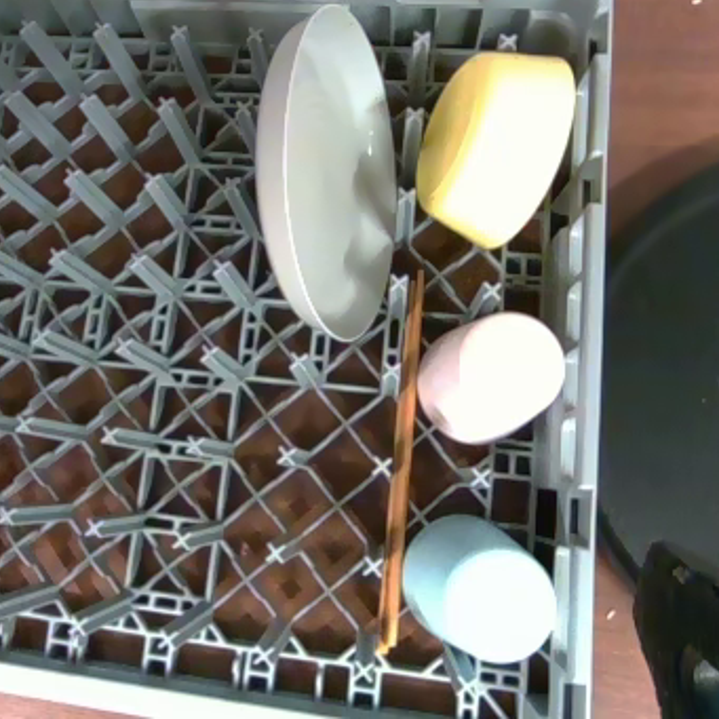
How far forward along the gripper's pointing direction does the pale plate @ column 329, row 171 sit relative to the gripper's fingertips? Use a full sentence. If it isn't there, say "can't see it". The gripper's remaining advance to be level with the pale plate @ column 329, row 171 is 14.2 inches.
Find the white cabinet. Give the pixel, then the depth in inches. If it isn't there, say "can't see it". can't see it
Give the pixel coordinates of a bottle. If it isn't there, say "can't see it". can't see it
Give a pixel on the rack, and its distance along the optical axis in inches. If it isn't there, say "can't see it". column 57, row 384, 19.2 inches
